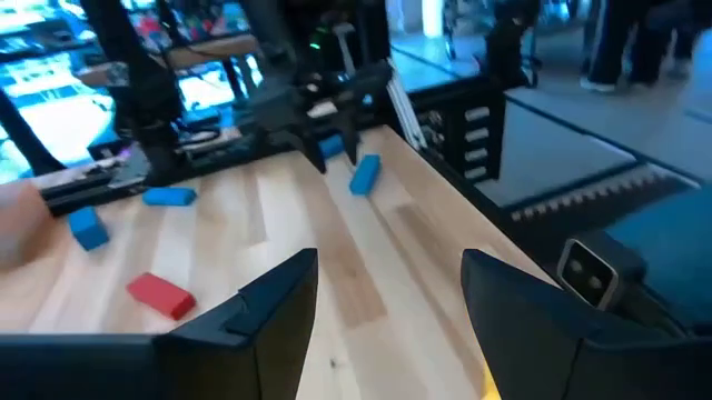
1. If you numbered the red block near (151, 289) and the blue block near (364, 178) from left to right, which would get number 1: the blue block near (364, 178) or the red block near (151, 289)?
the red block
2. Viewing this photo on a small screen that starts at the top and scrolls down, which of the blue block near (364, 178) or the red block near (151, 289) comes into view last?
the red block
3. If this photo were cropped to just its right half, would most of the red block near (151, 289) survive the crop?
no
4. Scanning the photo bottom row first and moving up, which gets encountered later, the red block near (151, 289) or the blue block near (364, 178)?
the blue block
